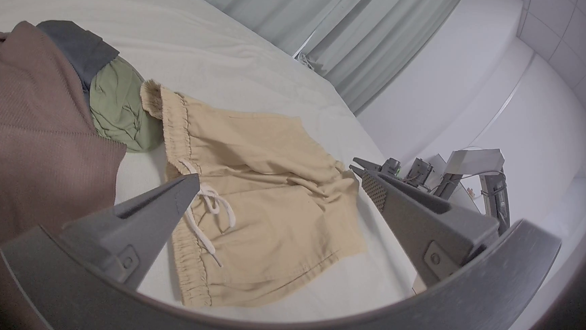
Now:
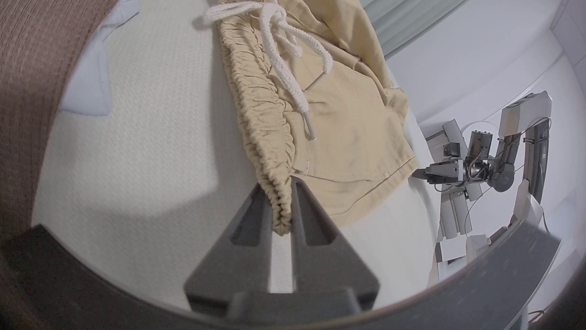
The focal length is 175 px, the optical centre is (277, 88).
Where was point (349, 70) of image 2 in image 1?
[277, 190]
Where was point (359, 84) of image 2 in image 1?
[288, 197]
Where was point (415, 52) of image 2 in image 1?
[388, 99]
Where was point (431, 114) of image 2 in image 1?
[415, 154]
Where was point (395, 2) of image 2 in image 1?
[360, 59]
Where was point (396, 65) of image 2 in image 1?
[372, 114]
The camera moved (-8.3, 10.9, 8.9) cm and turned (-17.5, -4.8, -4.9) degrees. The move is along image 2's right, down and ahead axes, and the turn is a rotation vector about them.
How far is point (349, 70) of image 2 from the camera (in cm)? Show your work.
Match in image 1: (277, 190)
Lens distortion: too large to triangulate
Depth ≈ 22.2 cm
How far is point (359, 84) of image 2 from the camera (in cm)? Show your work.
Match in image 1: (288, 197)
Lens distortion: too large to triangulate
Depth ≈ 22.1 cm
